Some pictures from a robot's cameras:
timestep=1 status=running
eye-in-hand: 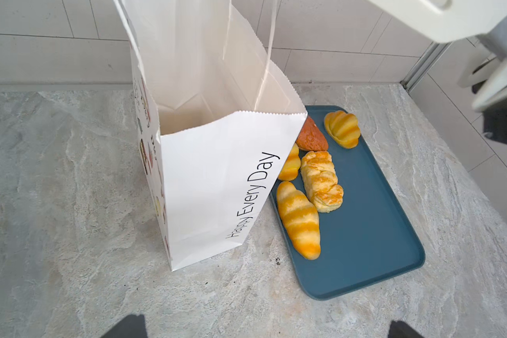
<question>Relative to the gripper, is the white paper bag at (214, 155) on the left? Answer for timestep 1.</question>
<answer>yes</answer>
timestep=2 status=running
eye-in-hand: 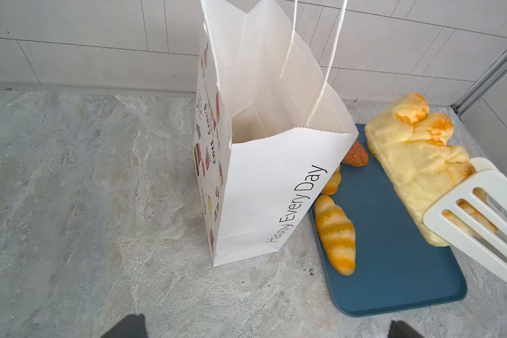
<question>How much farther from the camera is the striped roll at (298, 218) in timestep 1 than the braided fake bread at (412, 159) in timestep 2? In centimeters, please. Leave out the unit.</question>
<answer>25.7</answer>
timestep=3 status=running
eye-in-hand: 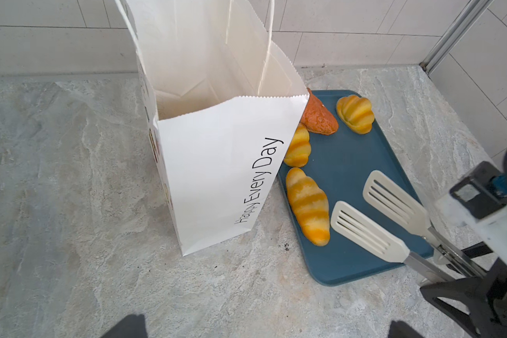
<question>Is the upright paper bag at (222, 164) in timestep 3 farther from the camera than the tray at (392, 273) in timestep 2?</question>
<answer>no</answer>
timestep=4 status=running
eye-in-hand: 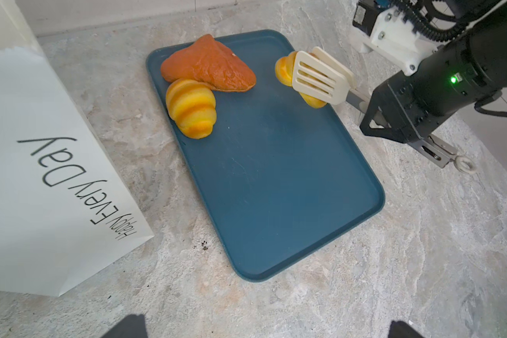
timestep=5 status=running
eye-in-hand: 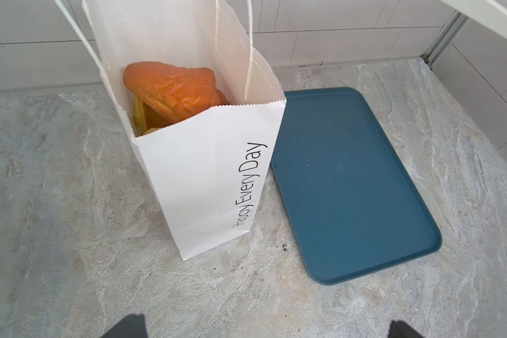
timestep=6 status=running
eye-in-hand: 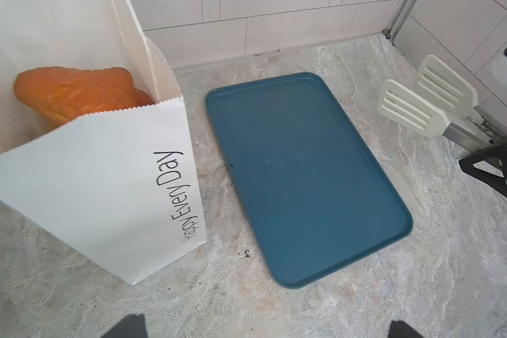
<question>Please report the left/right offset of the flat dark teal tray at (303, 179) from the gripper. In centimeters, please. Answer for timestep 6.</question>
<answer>6.7 to the right</answer>
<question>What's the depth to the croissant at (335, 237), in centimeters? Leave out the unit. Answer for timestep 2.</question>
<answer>43.9</answer>
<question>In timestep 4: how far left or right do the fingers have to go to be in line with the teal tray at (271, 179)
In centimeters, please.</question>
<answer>0.9 to the right</answer>
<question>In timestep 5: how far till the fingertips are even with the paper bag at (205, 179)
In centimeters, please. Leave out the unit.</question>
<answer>15.2</answer>
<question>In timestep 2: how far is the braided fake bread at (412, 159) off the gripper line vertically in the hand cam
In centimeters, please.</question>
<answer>1.6 up</answer>
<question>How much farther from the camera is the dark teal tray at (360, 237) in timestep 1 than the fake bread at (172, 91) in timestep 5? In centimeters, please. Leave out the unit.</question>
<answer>22.5</answer>
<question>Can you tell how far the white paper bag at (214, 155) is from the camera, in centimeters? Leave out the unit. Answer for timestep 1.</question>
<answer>19.5</answer>
